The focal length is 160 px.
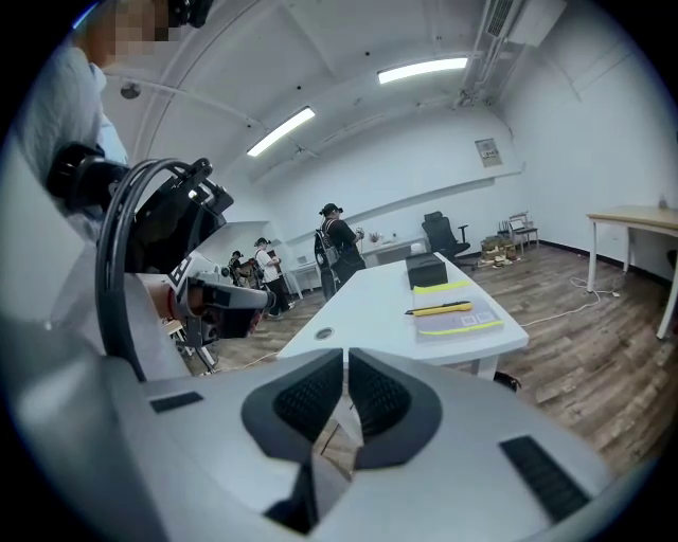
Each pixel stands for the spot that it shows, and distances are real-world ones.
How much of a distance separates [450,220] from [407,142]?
5.683 ft

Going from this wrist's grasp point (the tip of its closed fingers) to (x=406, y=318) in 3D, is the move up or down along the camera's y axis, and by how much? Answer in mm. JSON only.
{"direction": "down", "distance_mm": 84}

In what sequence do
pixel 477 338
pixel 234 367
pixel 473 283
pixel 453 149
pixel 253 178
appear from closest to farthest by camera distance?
pixel 477 338, pixel 473 283, pixel 234 367, pixel 453 149, pixel 253 178

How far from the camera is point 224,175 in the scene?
8.688 ft

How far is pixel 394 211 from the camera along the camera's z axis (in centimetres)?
297.8

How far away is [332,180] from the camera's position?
313.8 centimetres

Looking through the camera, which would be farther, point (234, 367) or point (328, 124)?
point (328, 124)

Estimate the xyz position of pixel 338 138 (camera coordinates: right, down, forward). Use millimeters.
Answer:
(-116, -2683, 2726)

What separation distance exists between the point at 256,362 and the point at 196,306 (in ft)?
6.449

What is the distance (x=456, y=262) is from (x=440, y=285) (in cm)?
259.9

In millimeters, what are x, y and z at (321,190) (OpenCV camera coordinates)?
(-495, -1736, 3269)

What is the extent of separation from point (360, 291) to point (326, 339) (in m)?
0.351

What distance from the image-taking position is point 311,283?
411.1cm

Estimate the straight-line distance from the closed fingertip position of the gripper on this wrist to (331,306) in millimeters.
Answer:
571

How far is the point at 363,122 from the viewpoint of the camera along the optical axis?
7.586 feet

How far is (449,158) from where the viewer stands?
2307 mm

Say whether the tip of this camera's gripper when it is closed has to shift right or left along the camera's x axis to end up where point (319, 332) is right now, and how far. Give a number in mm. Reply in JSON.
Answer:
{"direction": "left", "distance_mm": 71}

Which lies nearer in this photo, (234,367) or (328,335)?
(328,335)

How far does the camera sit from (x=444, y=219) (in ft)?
8.310

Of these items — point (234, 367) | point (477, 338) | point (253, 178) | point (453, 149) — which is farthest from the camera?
point (253, 178)

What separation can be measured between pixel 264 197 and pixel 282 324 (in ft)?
10.389

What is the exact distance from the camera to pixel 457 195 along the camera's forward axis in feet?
8.220

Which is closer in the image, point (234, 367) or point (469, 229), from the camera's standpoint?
point (234, 367)

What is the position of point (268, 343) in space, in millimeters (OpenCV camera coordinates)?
(-1074, 1060, 2026)

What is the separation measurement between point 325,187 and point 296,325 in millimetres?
2809

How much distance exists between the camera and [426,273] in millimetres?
546

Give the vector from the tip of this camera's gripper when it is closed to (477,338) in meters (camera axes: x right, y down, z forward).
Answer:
(0.271, 0.085, 0.141)
